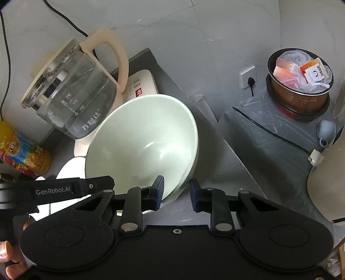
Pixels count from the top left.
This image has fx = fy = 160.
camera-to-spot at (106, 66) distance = 355 millimetres
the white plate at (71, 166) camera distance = 295 millimetres
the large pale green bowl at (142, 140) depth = 221 millimetres
